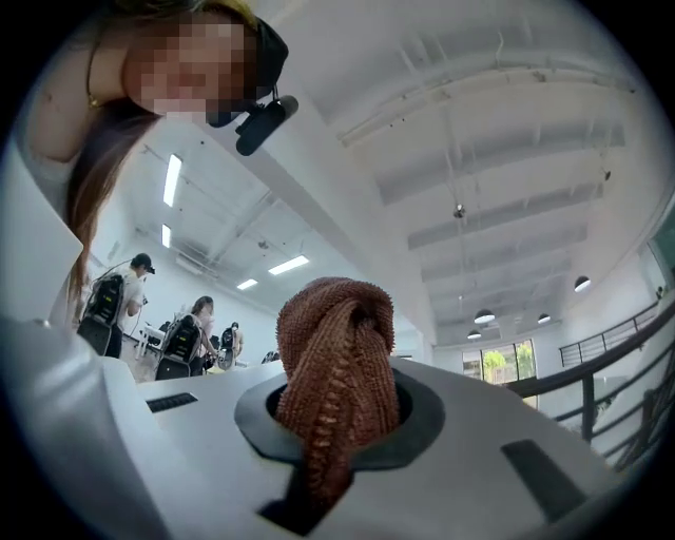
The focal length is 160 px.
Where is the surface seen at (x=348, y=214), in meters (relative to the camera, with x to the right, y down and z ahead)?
(0.074, -0.587, 1.567)

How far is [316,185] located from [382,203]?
193.3 cm

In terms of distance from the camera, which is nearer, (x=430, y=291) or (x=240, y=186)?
(x=240, y=186)

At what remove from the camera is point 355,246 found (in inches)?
61.58

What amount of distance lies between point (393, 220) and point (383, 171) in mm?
1138

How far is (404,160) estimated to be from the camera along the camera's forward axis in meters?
2.036

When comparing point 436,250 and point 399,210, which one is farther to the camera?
point 436,250

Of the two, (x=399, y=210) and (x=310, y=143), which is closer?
(x=310, y=143)

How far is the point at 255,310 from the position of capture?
6.475m

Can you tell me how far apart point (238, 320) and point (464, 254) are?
812.0 centimetres

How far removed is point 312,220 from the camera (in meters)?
1.339

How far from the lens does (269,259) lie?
4832 mm

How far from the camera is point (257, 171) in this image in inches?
38.23

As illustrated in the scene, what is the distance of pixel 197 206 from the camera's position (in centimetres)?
297.6

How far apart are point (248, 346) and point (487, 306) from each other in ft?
31.865

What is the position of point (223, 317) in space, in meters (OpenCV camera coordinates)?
(-4.696, 1.821, 5.351)

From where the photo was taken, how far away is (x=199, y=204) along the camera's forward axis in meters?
2.917
